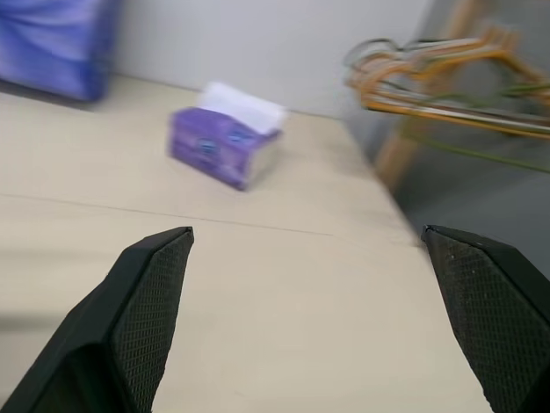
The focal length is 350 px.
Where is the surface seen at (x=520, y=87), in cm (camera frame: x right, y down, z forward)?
(33.2, -16.1, 46.2)

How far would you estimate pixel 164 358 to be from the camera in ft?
0.258

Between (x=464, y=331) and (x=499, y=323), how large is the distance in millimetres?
14

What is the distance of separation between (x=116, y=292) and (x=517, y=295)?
0.076m

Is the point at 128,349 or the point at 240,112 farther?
the point at 240,112

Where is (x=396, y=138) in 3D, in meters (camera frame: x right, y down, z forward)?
(0.200, -0.112, 0.566)

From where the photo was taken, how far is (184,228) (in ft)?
0.328

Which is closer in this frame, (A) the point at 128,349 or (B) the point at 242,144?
(A) the point at 128,349

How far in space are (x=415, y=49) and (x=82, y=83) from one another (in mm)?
460

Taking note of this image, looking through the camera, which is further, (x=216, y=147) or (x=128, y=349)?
(x=216, y=147)

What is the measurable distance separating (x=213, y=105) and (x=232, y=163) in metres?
0.096

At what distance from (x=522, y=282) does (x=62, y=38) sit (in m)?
0.569

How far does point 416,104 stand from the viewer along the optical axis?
1.507 ft

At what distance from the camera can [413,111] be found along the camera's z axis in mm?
452

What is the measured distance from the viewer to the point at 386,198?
54.8cm

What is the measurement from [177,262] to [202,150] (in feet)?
1.196

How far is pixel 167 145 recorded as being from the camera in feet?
1.593

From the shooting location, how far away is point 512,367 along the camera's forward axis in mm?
66

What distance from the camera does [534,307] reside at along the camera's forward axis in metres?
0.061

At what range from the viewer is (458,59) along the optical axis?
425 millimetres

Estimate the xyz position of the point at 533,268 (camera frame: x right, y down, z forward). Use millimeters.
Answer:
(53, 13, 70)
